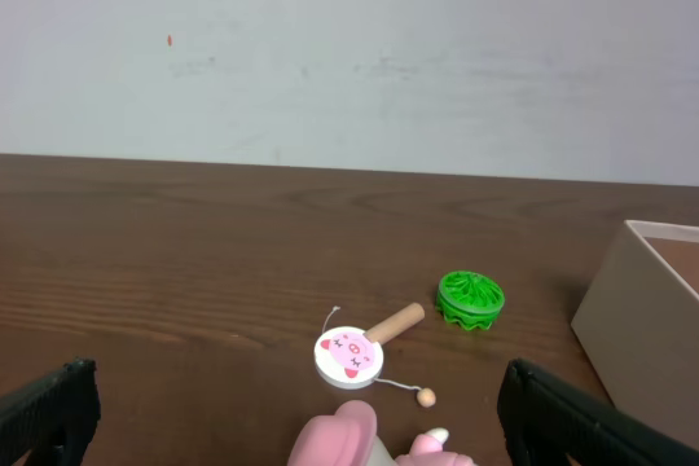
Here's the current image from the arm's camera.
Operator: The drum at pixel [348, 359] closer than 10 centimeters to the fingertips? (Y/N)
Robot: N
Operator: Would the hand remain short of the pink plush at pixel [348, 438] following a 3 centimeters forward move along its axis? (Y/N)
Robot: Y
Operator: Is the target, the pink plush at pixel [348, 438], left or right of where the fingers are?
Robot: The pink plush at pixel [348, 438]? right.
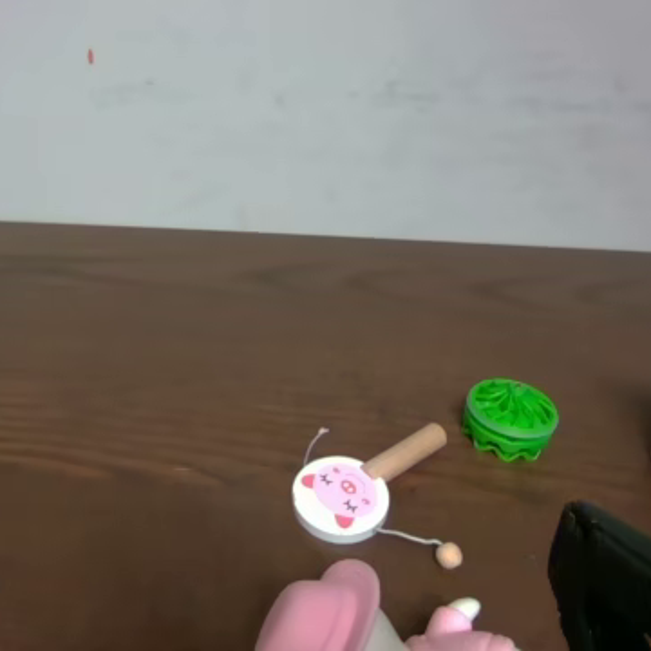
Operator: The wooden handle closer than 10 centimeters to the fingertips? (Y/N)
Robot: N
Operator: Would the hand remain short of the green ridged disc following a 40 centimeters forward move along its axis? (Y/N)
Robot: N
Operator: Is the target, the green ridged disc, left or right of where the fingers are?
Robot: The green ridged disc? right.
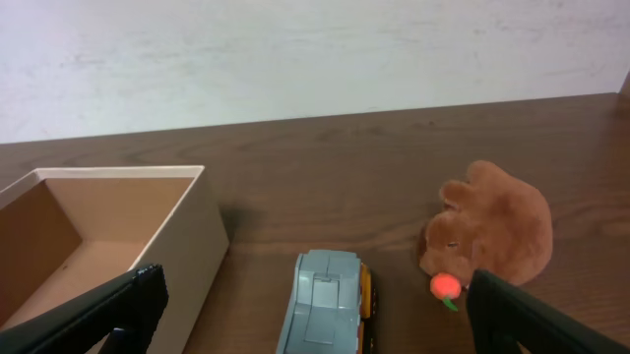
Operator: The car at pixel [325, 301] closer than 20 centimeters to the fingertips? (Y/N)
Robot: Y
